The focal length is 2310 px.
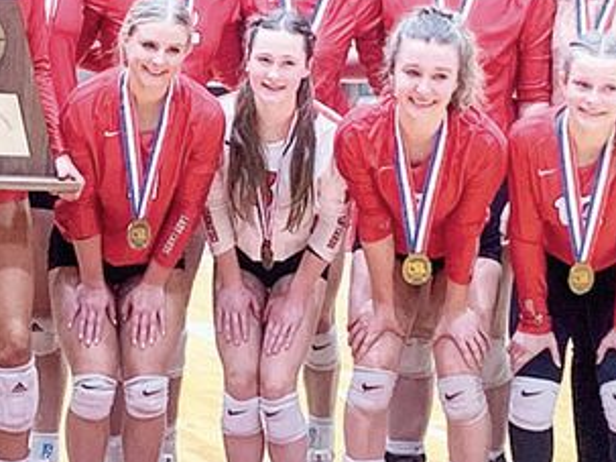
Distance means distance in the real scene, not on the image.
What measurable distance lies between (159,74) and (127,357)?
2.11 feet

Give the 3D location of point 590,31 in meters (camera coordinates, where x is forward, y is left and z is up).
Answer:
(4.87, -0.59, 0.42)

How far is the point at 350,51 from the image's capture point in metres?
5.28

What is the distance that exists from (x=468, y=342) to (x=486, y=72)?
595 mm

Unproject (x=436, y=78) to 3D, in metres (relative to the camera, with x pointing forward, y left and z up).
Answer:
(4.55, -0.25, 0.30)

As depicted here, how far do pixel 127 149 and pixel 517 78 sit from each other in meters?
0.89

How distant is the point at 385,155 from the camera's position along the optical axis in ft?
15.3

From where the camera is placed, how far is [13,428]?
15.9 ft

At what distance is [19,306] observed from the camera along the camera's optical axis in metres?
4.76

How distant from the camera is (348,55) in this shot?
205 inches

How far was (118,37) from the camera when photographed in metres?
4.77

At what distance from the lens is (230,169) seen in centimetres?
483

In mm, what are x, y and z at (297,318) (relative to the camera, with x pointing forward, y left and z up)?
(4820, 22, -182)

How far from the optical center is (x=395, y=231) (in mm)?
4754

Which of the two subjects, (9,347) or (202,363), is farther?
(202,363)

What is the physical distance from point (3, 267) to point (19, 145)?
325 millimetres

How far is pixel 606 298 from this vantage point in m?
4.78

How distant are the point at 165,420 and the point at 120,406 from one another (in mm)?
121

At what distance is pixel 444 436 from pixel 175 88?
2.04m
